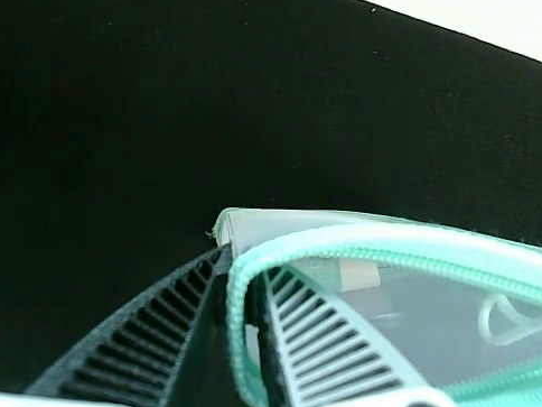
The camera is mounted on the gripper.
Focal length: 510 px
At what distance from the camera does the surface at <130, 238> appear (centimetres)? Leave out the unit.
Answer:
28
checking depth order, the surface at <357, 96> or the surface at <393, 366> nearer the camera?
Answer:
surface at <393, 366>
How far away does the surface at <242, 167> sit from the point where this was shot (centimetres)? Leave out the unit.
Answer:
30
